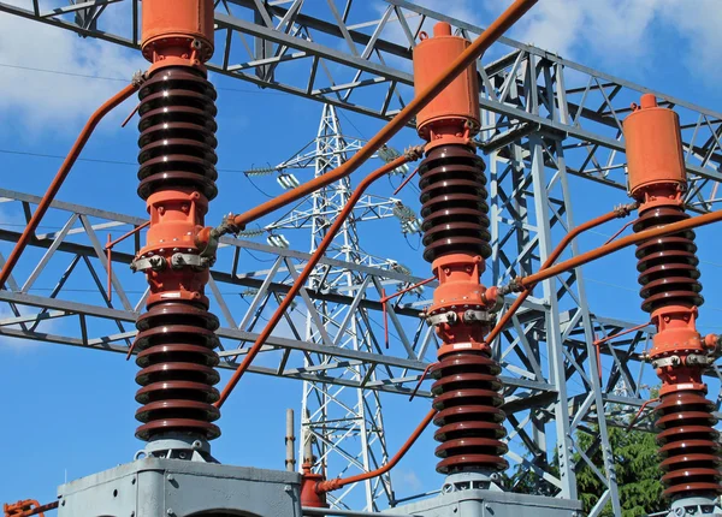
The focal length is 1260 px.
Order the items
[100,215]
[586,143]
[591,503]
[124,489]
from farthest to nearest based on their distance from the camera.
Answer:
[591,503] → [586,143] → [100,215] → [124,489]

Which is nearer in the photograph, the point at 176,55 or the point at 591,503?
the point at 176,55

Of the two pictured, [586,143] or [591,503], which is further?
[591,503]

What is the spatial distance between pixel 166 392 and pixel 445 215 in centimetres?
361

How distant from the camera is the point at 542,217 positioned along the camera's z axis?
21578 mm

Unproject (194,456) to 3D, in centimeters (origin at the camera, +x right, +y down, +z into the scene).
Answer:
(-105, 124, 794)

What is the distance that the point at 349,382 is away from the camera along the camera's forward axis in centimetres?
2295

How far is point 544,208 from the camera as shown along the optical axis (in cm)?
2166

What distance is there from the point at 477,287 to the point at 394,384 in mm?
12921

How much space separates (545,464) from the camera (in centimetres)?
2117

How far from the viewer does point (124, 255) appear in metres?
20.6

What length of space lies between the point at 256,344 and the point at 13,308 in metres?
10.7

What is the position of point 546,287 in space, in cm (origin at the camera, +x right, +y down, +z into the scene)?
(320, 51, 2177)

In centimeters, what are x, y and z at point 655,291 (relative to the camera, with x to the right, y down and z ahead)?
(304, 34, 1304)

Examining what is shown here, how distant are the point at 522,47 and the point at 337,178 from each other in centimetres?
1517

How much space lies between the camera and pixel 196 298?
841 centimetres

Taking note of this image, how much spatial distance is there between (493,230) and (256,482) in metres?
15.3

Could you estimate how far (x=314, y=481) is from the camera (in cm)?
1531

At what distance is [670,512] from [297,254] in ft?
34.0

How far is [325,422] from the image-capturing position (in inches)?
1464

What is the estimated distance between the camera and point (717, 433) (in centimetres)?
1238

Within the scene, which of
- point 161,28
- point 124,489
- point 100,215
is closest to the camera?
point 124,489

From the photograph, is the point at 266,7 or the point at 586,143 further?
the point at 586,143
